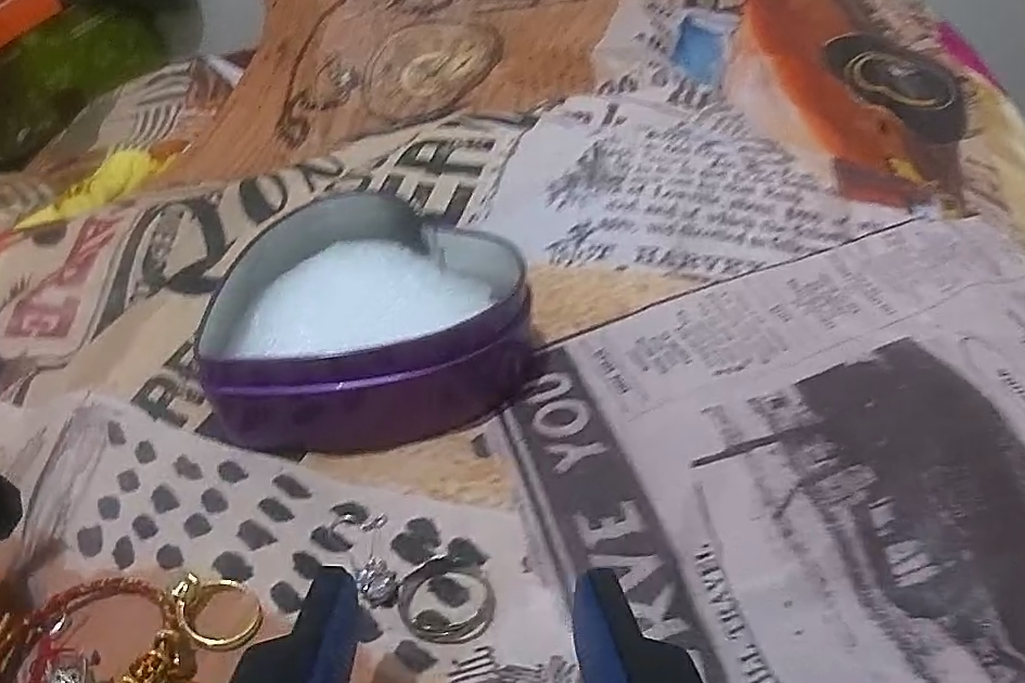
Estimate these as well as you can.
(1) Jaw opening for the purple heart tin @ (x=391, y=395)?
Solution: roughly 9.8 cm
